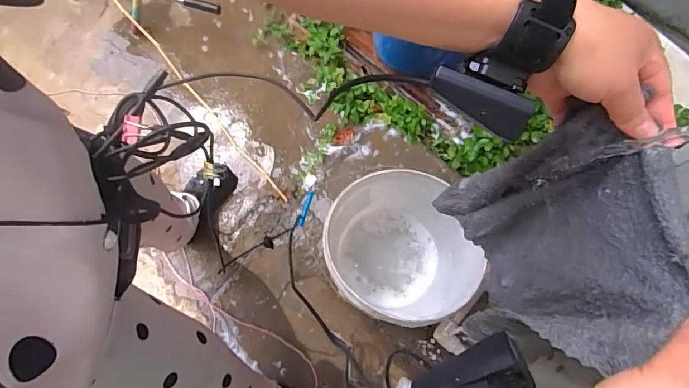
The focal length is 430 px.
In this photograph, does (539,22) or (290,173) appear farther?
(290,173)

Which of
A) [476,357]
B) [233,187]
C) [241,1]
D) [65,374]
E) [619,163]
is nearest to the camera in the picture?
[65,374]

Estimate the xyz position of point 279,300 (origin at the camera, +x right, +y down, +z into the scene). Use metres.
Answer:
(-0.171, 0.276, 1.130)

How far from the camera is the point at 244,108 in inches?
52.56

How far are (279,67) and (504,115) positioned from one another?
3.916 ft

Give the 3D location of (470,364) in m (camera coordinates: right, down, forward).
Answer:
(0.077, 0.104, 0.265)

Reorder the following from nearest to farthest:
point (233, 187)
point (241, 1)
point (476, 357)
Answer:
1. point (476, 357)
2. point (233, 187)
3. point (241, 1)

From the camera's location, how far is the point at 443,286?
1.106 m

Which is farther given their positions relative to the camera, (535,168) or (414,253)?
(414,253)

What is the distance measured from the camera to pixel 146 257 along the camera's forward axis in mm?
1239

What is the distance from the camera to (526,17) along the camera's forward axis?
243mm

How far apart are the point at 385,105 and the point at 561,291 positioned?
0.933 metres

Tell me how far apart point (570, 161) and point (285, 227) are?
3.035ft

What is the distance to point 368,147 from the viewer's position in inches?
48.33

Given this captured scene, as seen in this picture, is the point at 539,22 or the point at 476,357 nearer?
the point at 539,22

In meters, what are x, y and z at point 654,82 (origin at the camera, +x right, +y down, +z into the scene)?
(0.210, -0.075, 0.288)

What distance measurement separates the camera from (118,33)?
1.396 metres

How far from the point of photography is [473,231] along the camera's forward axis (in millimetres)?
551

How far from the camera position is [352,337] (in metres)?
1.143

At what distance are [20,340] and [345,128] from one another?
1.129 metres

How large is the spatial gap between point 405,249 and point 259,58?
2.529ft

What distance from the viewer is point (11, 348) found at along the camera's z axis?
20.7 cm

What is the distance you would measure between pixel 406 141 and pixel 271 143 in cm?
41.5
